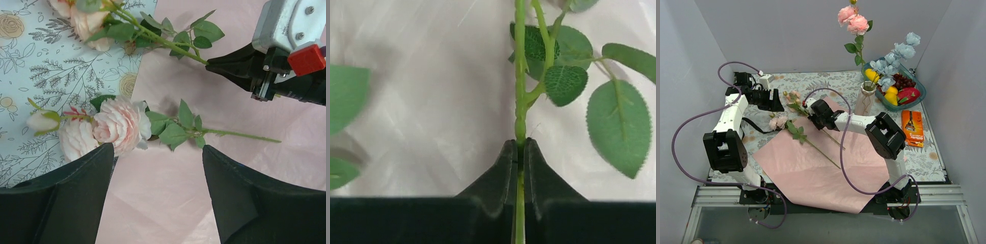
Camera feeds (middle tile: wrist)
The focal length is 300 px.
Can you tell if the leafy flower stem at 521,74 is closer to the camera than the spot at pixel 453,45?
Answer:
yes
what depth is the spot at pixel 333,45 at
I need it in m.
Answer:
approximately 0.16 m
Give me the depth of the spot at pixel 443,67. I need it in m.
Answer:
approximately 0.16 m
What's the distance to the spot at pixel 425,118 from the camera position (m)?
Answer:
approximately 0.16 m
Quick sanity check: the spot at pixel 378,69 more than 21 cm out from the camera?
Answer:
no
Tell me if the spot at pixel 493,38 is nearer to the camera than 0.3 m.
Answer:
yes
